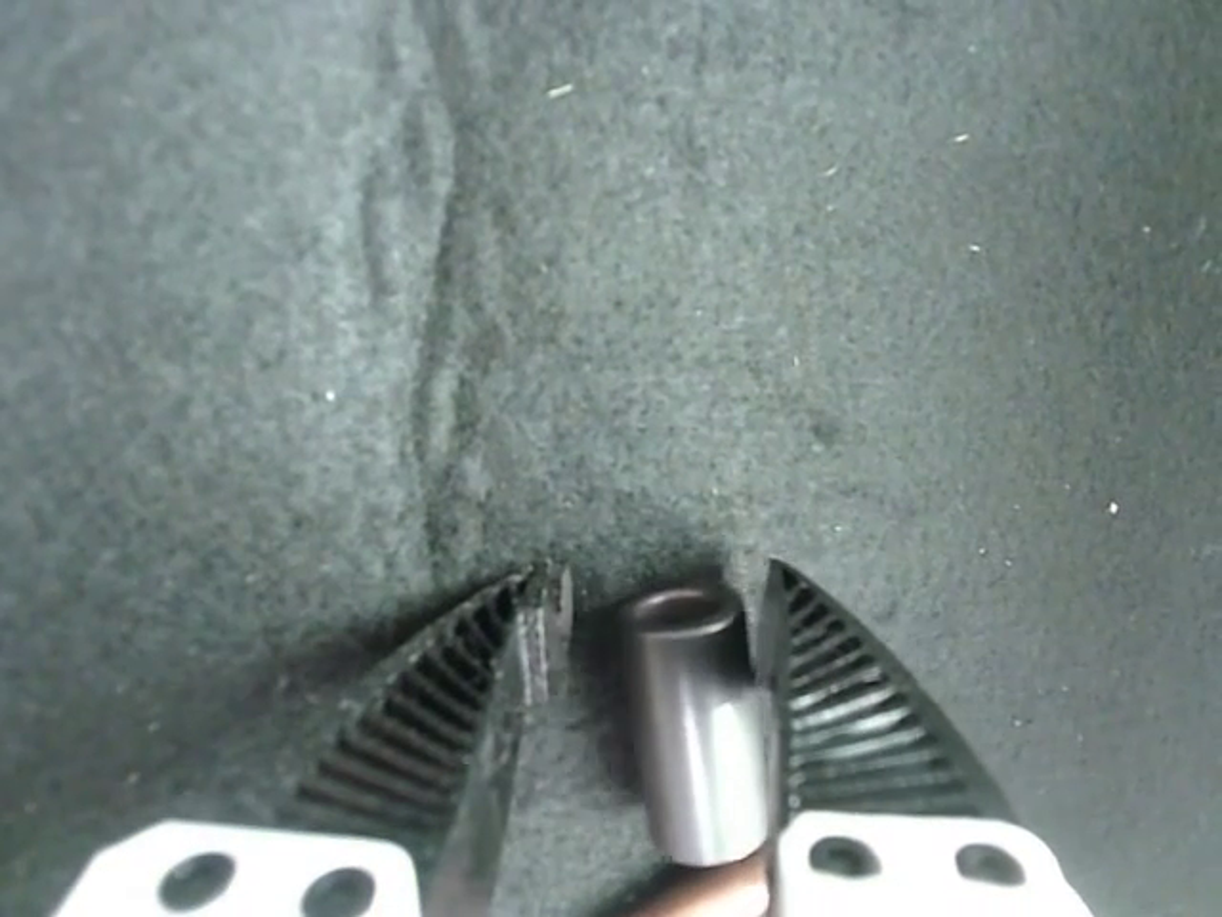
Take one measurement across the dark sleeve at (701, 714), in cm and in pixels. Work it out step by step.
Real size: about 4.2 cm
Edges: (684, 587), (721, 862)
Size in pixels = sqrt((721 - 684)^2 + (862 - 587)^2) = 277 px
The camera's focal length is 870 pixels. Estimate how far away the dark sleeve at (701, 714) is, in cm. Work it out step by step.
Depth = focal length * real size / size in pixels = 870 * 4.2 / 277 = 13.2 cm
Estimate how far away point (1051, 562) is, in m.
0.181
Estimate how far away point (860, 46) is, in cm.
14.3
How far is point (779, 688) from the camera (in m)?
0.102
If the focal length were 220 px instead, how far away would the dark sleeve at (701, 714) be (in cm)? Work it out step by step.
Depth = focal length * real size / size in pixels = 220 * 4.2 / 277 = 3.3 cm
